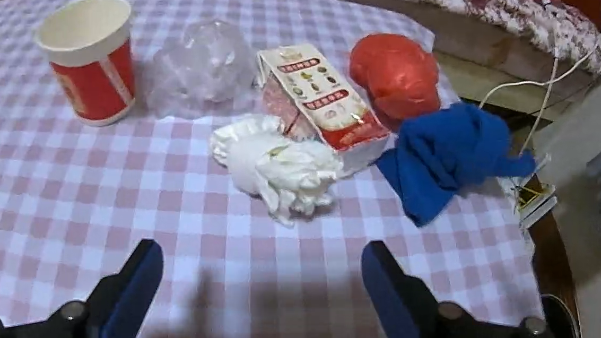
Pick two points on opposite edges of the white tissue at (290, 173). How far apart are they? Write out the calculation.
Physical span ≈ 8.2 cm
Edges: (231, 124), (329, 205)
Span in pixels = √((329 - 231)² + (205 - 124)²) = 127 px
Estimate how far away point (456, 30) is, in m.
0.458
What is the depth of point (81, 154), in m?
0.211
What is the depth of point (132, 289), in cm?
7.7
